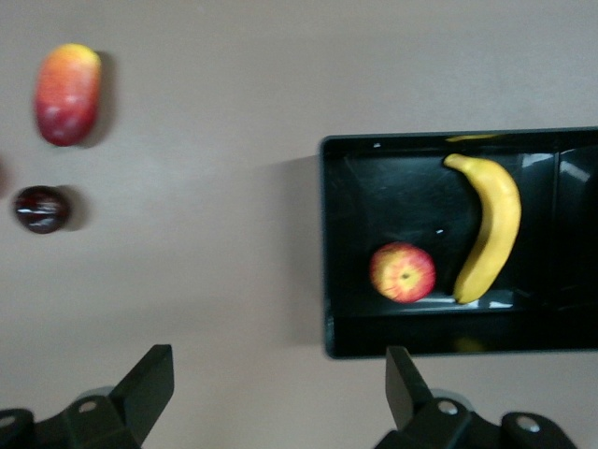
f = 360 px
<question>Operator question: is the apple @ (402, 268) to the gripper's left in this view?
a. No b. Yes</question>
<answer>a</answer>
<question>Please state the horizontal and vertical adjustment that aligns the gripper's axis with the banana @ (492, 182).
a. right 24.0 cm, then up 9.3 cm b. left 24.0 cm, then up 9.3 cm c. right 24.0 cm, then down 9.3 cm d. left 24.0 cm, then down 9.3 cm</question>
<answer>a</answer>
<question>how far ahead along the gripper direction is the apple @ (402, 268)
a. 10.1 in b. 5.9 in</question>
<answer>a</answer>
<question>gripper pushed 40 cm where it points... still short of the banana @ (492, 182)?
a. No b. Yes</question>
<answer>a</answer>
